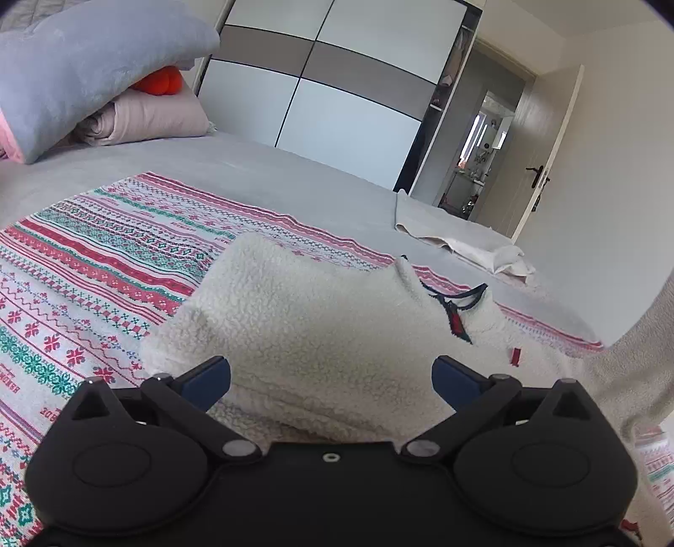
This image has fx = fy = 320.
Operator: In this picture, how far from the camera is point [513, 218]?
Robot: 189.6 cm.
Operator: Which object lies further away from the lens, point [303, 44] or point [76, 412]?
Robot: Point [303, 44].
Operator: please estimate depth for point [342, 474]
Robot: 5.3 cm.
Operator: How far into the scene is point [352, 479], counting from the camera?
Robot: 5.2 cm.
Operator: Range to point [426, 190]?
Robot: 350.0 cm.
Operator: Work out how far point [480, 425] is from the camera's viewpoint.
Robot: 6.7 cm.
